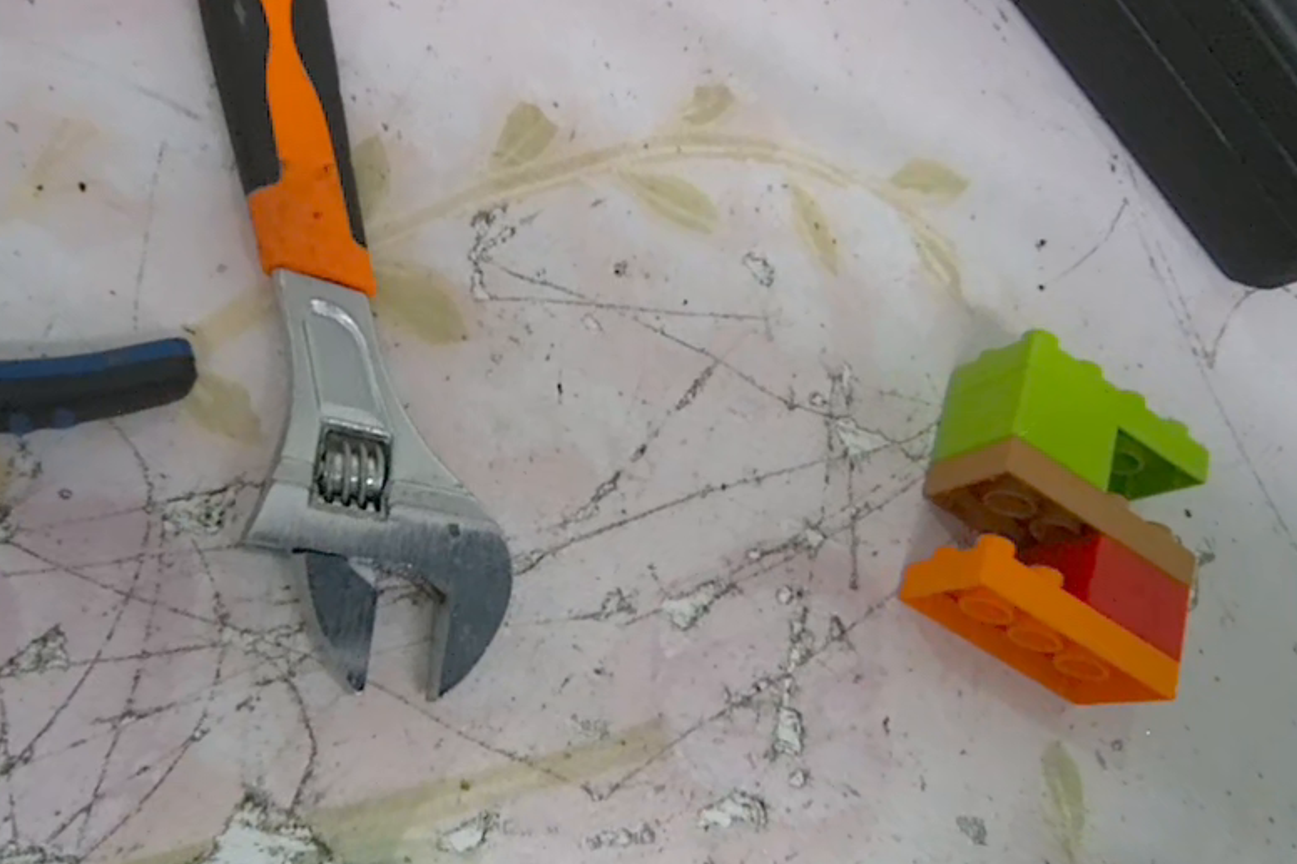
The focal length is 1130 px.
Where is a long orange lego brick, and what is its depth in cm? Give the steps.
Location: (978, 594)
Edge pixels: (932, 557), (1162, 699)
Size in the image = sqrt((1162 - 932)**2 + (699 - 557)**2) = 270 px
Real size ~ 6.7 cm
Depth = focal length * real size / size in the image = 1130 * 6.7 / 270 = 28.0 cm
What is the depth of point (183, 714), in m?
0.22
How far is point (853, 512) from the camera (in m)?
0.29
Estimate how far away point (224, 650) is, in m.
0.23
